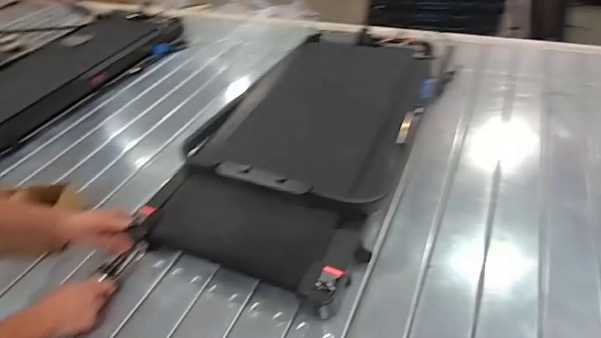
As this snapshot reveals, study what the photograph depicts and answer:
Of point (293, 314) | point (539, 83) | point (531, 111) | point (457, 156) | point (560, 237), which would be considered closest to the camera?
point (293, 314)

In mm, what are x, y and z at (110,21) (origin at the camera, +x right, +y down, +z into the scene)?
(-1001, -775, 1988)

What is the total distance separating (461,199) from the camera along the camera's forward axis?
90.2 centimetres

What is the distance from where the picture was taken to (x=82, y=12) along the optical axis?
212.3cm

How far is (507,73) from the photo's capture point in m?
1.315

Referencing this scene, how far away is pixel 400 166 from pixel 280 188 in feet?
1.221

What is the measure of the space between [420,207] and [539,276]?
0.266 meters

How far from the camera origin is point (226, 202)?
86.0cm

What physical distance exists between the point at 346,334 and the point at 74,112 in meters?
1.278

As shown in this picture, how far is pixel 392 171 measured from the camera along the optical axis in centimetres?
99.0

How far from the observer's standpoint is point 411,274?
2.488 feet

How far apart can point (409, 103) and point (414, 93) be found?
5.9 cm

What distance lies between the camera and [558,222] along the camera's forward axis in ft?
2.701

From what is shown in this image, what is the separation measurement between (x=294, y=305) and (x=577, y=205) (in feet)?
2.219

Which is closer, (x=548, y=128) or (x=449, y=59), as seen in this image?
(x=548, y=128)

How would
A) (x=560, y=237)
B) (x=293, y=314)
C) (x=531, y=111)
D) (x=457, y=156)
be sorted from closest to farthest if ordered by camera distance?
(x=293, y=314)
(x=560, y=237)
(x=457, y=156)
(x=531, y=111)

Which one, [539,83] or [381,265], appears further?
[539,83]

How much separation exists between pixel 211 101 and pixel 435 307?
1.101 meters

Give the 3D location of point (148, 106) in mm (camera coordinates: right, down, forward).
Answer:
(-573, -234, 1426)

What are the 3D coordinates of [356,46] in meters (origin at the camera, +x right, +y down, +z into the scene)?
(0.211, -0.461, 1.420)

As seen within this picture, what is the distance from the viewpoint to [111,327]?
73.1cm

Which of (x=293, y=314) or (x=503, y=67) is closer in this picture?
(x=293, y=314)

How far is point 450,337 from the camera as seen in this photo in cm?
65.6
